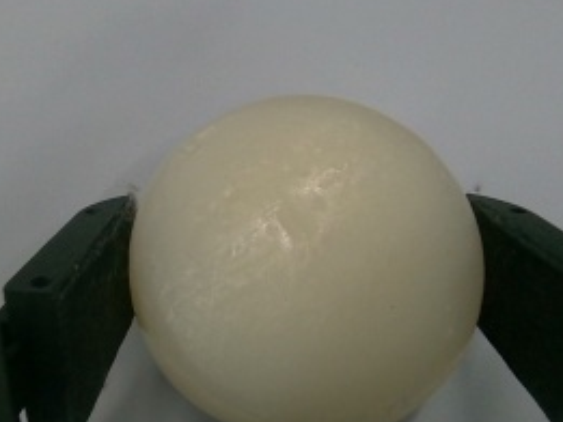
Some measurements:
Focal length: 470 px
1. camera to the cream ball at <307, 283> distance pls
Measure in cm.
7.1 cm
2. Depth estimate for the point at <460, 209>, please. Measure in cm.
8.3 cm
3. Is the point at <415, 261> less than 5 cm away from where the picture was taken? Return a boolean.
False
